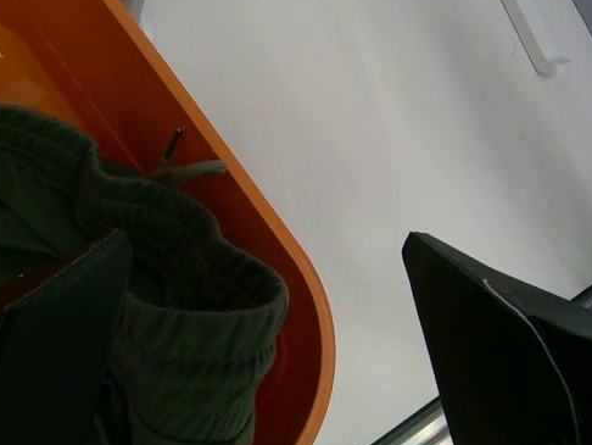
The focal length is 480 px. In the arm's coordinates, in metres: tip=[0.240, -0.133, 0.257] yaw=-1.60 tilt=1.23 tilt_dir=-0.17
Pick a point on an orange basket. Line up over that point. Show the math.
Orange basket: pixel (1, 14)
Where the gripper would land: (210, 277)
Gap right in the picture ≈ -0.138 m
Gap up in the picture ≈ 0.199 m
Picture right, in the arm's axes = (cos(yaw), sin(yaw)) = (cos(-1.60), sin(-1.60)) = (-0.029, -1.000)
Picture up, in the arm's axes = (-sin(yaw), cos(yaw)) = (1.000, -0.029)
Move = gap right × picture right + gap up × picture up = -0.138 × (-0.029, -1.000) + 0.199 × (1.000, -0.029) = (0.203, 0.132) m
New position = tip + move = (0.240, -0.133) + (0.203, 0.132) = (0.443, -0.001) m
Distance to move = √(0.203² + 0.132²) = 0.242 m
Lined up before moving (within 0.02 m)? 0.242 ≥ 0.02, so no
